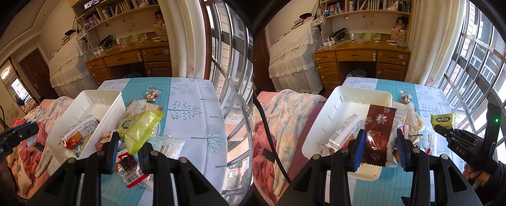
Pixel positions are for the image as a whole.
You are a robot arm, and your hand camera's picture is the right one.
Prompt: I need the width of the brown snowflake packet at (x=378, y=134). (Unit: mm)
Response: Around 28 millimeters across.

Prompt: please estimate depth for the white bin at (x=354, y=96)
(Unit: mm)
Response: Roughly 429 millimeters.

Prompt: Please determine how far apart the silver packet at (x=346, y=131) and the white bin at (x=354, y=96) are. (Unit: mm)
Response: I get 183 millimeters.

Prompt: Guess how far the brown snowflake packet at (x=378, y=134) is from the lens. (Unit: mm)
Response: 108 millimeters, roughly.

